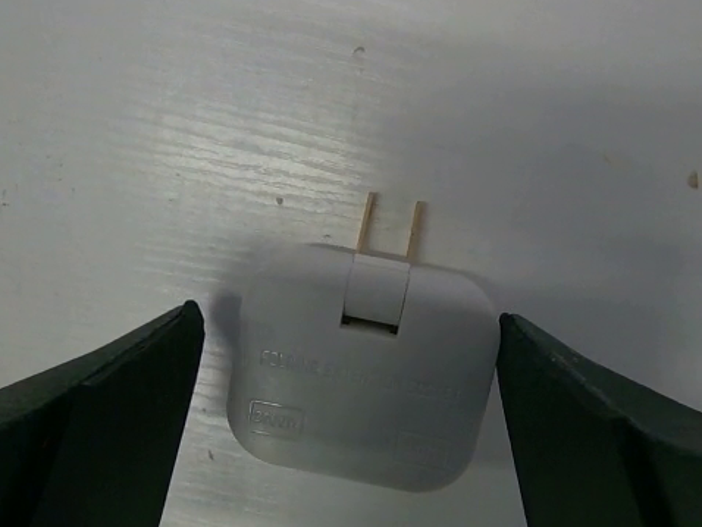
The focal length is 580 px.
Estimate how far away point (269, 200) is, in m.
0.151
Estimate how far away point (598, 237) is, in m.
0.147
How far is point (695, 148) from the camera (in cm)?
14.2
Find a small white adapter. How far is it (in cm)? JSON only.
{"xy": [364, 367], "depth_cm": 14.3}
